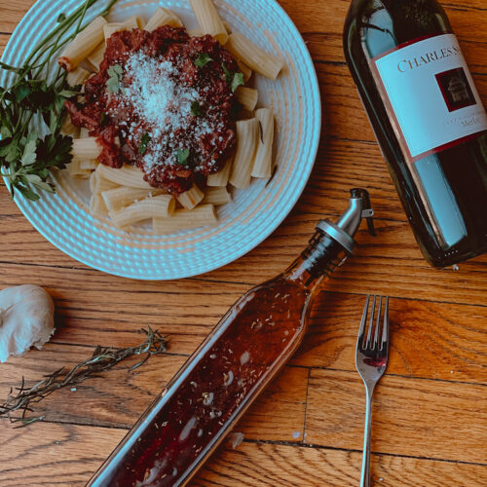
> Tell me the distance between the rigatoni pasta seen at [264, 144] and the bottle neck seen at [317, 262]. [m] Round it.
0.10 m
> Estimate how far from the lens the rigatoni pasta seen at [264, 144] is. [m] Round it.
0.59 m
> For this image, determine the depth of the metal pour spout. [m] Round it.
0.55 m
